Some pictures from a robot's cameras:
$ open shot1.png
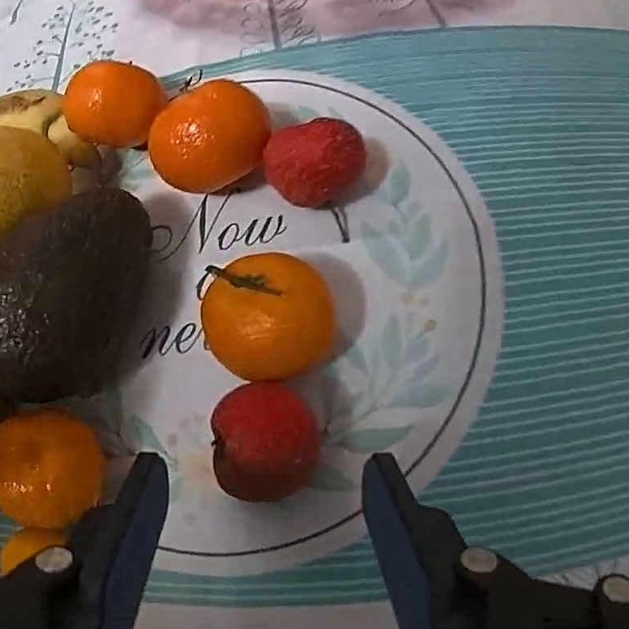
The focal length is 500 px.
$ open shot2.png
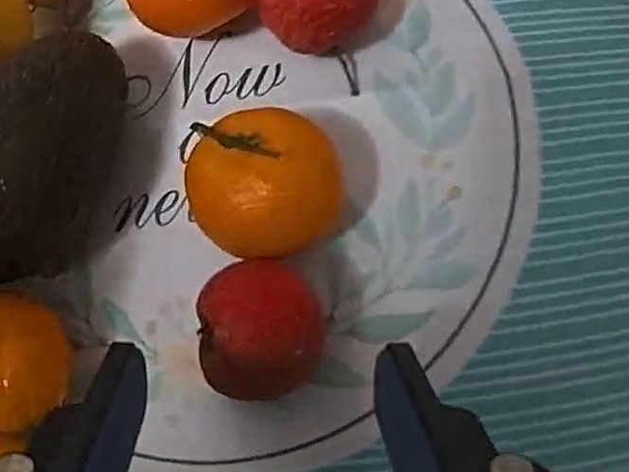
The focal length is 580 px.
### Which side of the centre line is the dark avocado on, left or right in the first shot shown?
left

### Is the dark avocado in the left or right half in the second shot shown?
left

